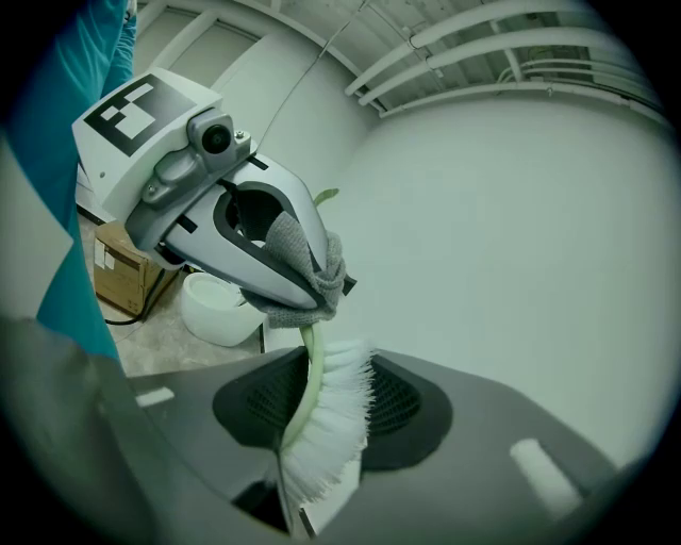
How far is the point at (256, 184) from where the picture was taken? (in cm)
9.4 cm
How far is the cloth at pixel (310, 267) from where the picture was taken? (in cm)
9.4 cm
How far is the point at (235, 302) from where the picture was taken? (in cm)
102.4 cm
